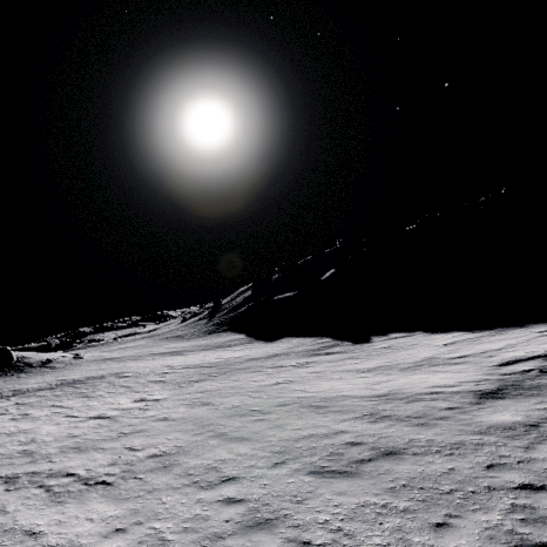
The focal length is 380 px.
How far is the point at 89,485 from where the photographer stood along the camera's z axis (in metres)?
8.84

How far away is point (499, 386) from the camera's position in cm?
1461

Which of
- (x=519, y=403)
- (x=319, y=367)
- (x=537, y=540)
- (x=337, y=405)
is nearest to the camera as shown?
(x=537, y=540)

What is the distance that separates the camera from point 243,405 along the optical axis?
1575 cm

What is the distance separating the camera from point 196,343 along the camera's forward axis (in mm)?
53604

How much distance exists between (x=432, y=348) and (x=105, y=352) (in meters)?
47.5

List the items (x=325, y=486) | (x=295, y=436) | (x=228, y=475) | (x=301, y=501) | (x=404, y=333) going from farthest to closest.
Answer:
(x=404, y=333) > (x=295, y=436) > (x=228, y=475) > (x=325, y=486) > (x=301, y=501)

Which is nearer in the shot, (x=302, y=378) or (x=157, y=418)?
(x=157, y=418)

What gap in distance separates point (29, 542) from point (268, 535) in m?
4.56

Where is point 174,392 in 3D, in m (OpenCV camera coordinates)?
(-5.66, 6.94, 20.22)

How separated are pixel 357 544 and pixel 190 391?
1553 centimetres

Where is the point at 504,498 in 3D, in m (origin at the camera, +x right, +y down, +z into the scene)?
(4.24, 4.26, 7.08)

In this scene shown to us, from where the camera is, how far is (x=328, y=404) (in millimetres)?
14650

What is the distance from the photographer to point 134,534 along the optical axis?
647 cm

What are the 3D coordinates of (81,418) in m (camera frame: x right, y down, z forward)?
(-8.99, 6.92, 16.18)

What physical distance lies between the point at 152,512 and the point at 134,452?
425 centimetres

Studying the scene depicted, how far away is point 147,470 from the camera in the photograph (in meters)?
9.58

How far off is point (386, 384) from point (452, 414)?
5088mm

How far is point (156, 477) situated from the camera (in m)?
9.07

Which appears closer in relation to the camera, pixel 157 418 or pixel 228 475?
pixel 228 475

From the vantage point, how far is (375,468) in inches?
343

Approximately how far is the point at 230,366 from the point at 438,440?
779 inches

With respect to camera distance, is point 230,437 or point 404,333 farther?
point 404,333
